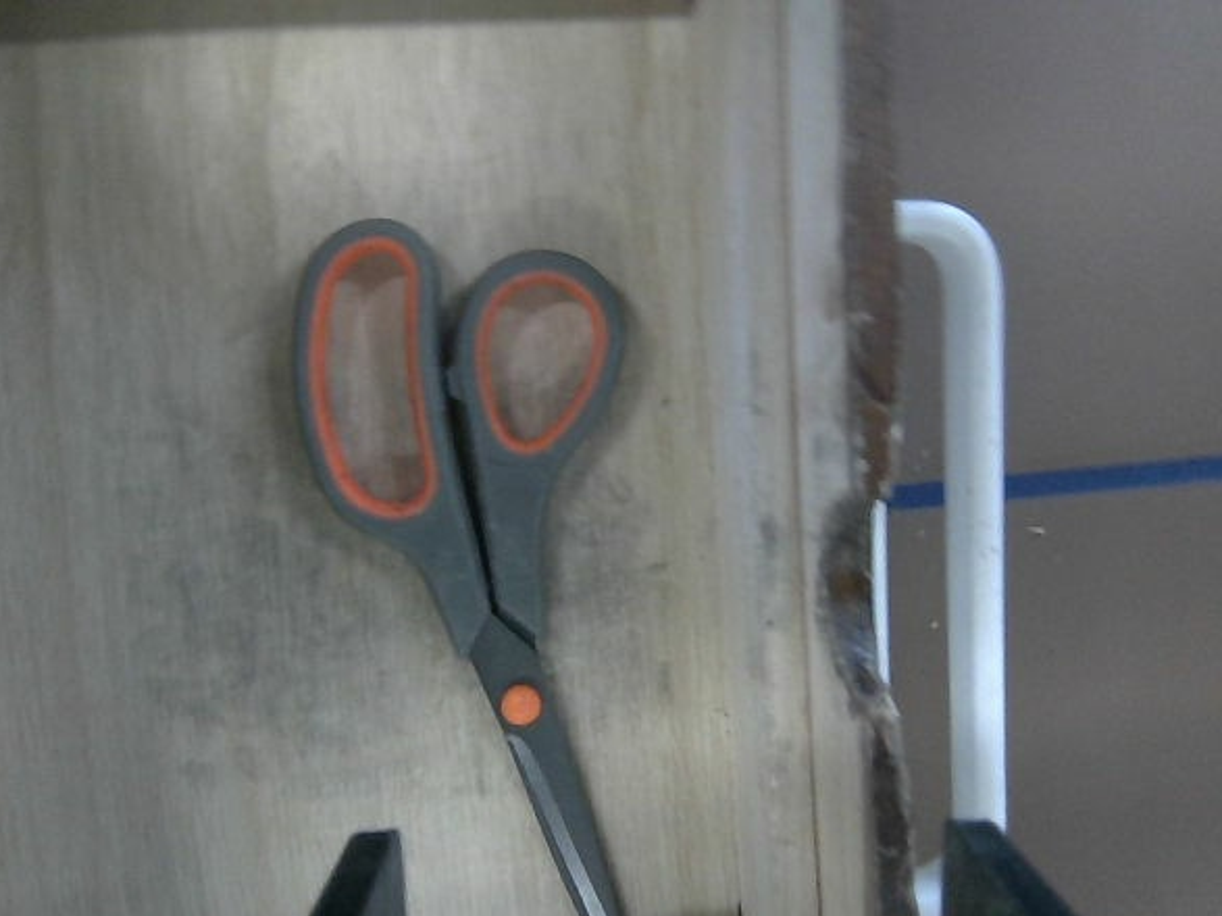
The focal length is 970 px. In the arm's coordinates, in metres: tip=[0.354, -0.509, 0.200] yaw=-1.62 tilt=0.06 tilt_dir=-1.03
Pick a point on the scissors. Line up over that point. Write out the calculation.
Scissors: pixel (463, 515)
Where the gripper would land: (627, 703)
Error right in the image: about -0.039 m
Error up in the image: about 0.050 m
Image right, in the arm's axes = (cos(yaw), sin(yaw)) = (cos(-1.62), sin(-1.62)) = (-0.049, -0.999)
Image up, in the arm's axes = (-sin(yaw), cos(yaw)) = (0.999, -0.049)
Move = error right * image right + error up * image up = -0.039 * (-0.049, -0.999) + 0.050 * (0.999, -0.049) = (0.052, 0.037) m
Target = tip + move = (0.354, -0.509) + (0.052, 0.037) = (0.406, -0.472) m
Length of the move = sqrt(0.052^2 + 0.037^2) = 0.064 m
Lined up before moving (within 0.02 m)? 0.064 >= 0.02, so no
